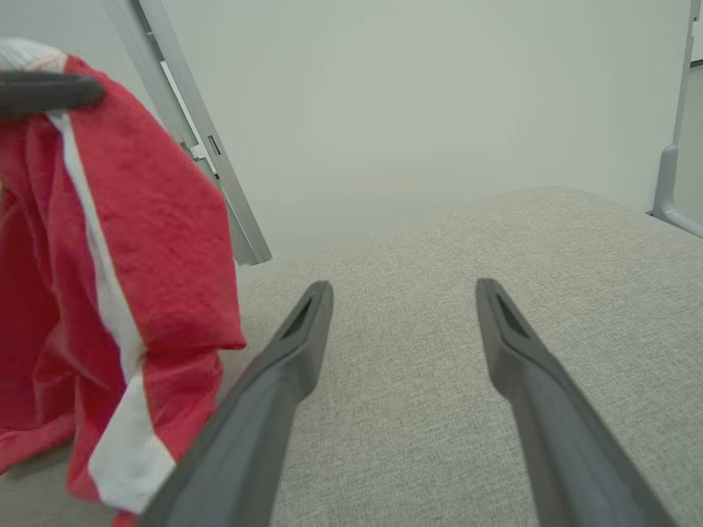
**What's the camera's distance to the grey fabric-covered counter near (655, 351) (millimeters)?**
209 millimeters

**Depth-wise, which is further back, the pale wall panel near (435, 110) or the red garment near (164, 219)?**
the pale wall panel

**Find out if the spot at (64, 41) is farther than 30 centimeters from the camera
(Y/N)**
Y

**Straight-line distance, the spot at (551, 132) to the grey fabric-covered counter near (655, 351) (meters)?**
0.640 meters

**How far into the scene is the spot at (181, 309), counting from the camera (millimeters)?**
175 millimeters

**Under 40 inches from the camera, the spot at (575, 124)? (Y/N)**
Y

